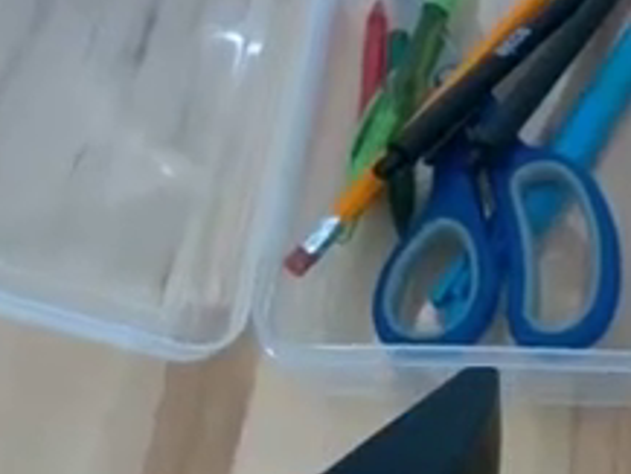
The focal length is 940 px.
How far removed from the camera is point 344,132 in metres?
0.347

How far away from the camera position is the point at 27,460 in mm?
308

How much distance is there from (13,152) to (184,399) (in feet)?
0.418

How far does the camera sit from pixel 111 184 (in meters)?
0.358

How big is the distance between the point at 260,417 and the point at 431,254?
0.072 metres

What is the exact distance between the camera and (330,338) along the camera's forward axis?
304 millimetres

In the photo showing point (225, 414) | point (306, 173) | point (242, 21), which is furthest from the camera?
point (242, 21)

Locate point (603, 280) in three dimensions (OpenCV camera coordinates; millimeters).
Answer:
(82, 12, 259)

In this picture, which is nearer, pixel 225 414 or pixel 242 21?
pixel 225 414

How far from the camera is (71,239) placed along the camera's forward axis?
349 millimetres

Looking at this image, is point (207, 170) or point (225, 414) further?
point (207, 170)

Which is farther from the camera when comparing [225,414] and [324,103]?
[324,103]

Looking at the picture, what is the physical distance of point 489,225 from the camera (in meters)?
0.286

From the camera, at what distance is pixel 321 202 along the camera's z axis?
0.333 m

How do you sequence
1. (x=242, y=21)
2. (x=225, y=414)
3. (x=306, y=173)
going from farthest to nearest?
(x=242, y=21) → (x=306, y=173) → (x=225, y=414)

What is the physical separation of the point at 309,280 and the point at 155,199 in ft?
0.222

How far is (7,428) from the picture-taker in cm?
31.5

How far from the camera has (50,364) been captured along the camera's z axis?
0.324 m

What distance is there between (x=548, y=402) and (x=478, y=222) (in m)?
0.059

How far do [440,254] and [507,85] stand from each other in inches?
2.62

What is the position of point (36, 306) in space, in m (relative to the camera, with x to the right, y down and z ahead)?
(-0.088, 0.023, 0.337)

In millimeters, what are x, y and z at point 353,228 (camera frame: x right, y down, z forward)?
(14, -3, 323)

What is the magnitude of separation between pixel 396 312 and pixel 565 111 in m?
0.099
